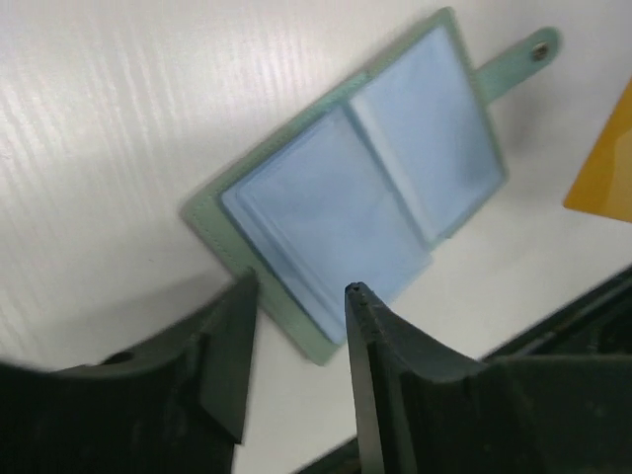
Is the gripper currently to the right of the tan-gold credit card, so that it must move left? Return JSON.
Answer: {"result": false}
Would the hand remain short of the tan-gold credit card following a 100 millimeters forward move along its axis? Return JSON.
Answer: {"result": false}
